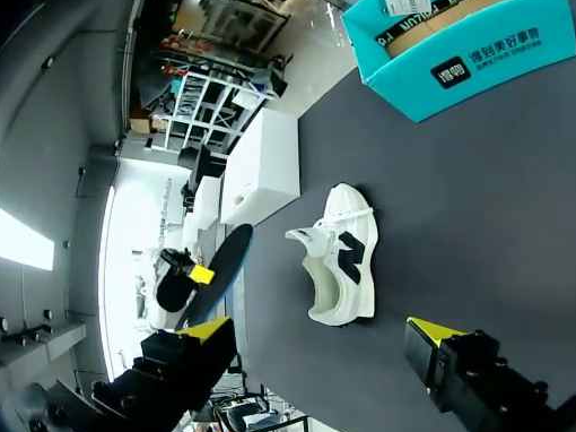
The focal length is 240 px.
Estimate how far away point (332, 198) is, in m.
0.498
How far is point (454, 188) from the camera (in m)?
0.341
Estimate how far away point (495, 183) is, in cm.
28.4
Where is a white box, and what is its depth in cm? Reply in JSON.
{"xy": [262, 165], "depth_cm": 63.3}
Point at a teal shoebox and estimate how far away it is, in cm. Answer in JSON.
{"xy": [451, 52], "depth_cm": 22.4}
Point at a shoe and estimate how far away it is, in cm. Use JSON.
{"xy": [340, 242], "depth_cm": 43.9}
